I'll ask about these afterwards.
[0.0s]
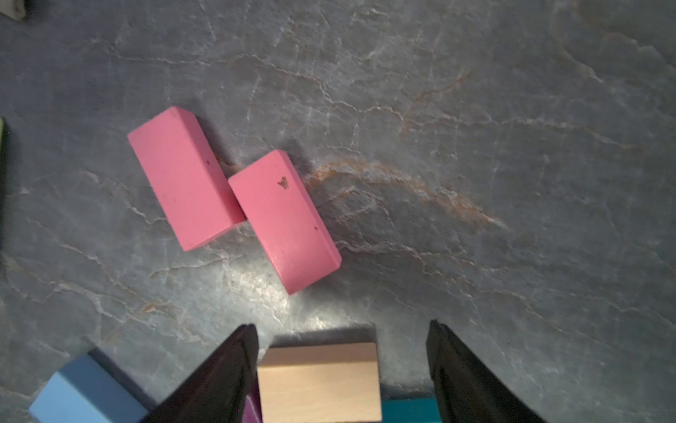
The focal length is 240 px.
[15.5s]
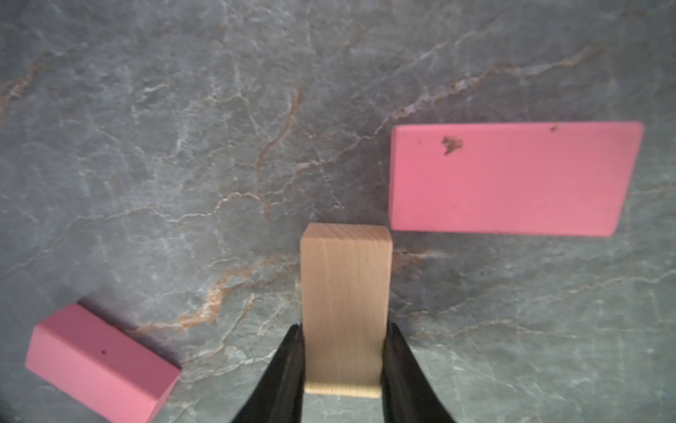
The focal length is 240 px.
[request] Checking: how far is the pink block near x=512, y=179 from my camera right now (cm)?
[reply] ~6.5 centimetres.
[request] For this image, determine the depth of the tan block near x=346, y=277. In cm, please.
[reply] ~7.8 centimetres.
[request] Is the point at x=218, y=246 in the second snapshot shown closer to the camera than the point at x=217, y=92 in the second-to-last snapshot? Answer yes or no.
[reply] Yes.
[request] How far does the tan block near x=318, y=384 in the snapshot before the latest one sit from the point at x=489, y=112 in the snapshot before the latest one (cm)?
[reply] ~15.0 centimetres.
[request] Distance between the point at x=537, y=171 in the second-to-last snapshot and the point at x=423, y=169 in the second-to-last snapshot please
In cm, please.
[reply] ~5.5 centimetres.
